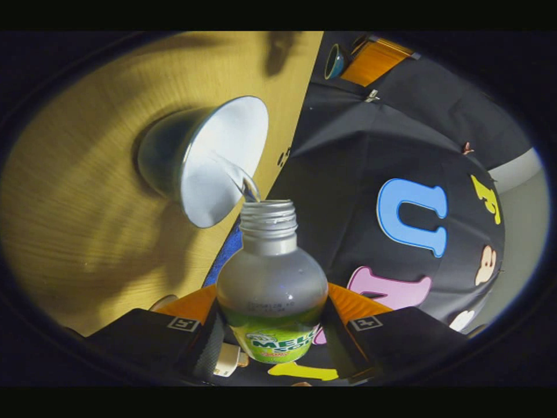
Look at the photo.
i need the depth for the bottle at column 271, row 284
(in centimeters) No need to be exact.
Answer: 8cm.
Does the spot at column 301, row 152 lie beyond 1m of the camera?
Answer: No.
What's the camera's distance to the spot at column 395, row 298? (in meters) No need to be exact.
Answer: 0.42m.
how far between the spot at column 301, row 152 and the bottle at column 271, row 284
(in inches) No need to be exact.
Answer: 25in.
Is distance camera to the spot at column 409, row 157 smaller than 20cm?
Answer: No.
